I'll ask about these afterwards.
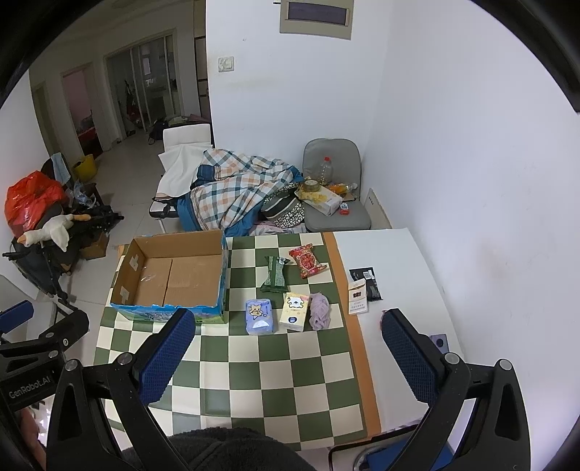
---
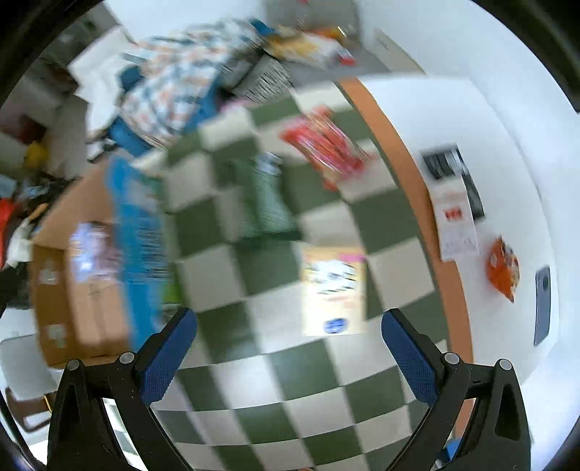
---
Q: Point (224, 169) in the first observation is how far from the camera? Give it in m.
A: Point (224, 169) in the first observation has a depth from the camera of 1.260m.
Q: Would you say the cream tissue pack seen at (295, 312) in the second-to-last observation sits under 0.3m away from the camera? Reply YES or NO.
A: NO.
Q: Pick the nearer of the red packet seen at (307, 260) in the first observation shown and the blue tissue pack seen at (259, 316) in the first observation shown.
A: Of the two, the red packet seen at (307, 260) in the first observation shown and the blue tissue pack seen at (259, 316) in the first observation shown, the one nearest the camera is the blue tissue pack.
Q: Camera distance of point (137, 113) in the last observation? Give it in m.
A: The distance between the lens and point (137, 113) in the last observation is 0.600m.
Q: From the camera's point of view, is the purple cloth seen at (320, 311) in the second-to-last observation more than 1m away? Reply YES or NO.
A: NO.
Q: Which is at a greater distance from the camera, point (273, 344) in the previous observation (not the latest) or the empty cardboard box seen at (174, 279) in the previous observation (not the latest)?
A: Between point (273, 344) in the previous observation (not the latest) and the empty cardboard box seen at (174, 279) in the previous observation (not the latest), the object deeper in the scene is the empty cardboard box seen at (174, 279) in the previous observation (not the latest).
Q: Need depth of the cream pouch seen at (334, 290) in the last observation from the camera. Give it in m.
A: From the lens, the cream pouch seen at (334, 290) in the last observation is about 0.220m away.
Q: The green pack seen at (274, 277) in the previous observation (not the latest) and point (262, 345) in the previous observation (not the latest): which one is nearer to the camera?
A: Out of the green pack seen at (274, 277) in the previous observation (not the latest) and point (262, 345) in the previous observation (not the latest), closest to the camera is point (262, 345) in the previous observation (not the latest).
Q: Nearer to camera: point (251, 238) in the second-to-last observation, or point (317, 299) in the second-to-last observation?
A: Measured from the camera, the closer of point (251, 238) in the second-to-last observation and point (317, 299) in the second-to-last observation is point (317, 299) in the second-to-last observation.
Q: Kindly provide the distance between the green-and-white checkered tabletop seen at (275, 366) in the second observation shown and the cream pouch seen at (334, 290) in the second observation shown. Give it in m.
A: The 3D distance between the green-and-white checkered tabletop seen at (275, 366) in the second observation shown and the cream pouch seen at (334, 290) in the second observation shown comes to 0.131m.
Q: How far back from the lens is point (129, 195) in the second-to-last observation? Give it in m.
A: Looking through the camera, point (129, 195) in the second-to-last observation is about 2.103m away.
